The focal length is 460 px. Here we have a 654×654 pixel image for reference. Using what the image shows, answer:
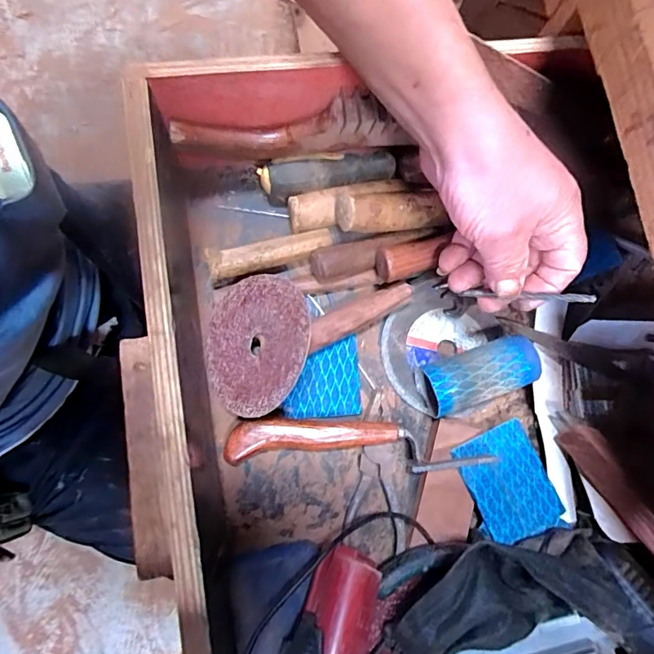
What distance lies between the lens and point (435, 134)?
250 mm

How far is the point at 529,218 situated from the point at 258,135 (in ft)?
0.62

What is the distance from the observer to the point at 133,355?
0.871 ft

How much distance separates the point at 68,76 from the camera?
89.5 cm

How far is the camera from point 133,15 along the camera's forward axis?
925 millimetres

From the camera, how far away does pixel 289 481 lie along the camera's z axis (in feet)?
1.09

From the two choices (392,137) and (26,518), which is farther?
(26,518)

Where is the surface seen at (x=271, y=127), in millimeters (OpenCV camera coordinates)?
(-40, -141, 325)

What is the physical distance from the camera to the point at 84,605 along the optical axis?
752 millimetres

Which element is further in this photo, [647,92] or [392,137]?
[392,137]

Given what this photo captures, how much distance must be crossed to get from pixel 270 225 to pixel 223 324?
9.3 cm

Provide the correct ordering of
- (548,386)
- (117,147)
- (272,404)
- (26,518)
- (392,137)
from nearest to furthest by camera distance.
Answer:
(272,404)
(392,137)
(548,386)
(26,518)
(117,147)

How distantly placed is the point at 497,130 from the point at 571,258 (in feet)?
0.30

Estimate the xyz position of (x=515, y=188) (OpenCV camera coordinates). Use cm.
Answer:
(10.2, -7.5, 24.7)

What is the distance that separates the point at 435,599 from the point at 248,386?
0.17 metres

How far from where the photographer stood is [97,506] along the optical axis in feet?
1.57

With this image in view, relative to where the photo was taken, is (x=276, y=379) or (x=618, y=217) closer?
(x=276, y=379)

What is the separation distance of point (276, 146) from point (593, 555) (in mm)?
348

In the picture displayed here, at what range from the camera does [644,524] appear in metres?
0.31

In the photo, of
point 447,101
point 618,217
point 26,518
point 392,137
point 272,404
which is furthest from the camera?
point 26,518

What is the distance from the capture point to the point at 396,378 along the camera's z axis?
0.35 metres

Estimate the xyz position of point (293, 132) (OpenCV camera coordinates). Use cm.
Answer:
(-2.4, -13.6, 32.0)

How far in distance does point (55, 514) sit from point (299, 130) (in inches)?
17.88
